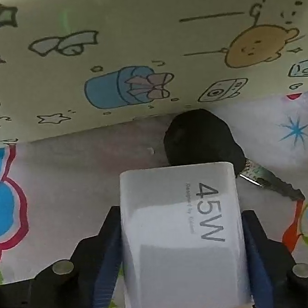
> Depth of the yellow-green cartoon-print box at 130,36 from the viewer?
2.3 inches
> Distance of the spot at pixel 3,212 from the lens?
5.4 inches
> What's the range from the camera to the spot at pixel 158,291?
3.7 inches
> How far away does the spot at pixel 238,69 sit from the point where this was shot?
3.4 inches
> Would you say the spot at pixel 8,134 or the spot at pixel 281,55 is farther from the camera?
the spot at pixel 8,134
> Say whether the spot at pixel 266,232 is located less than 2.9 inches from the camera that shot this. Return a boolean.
false
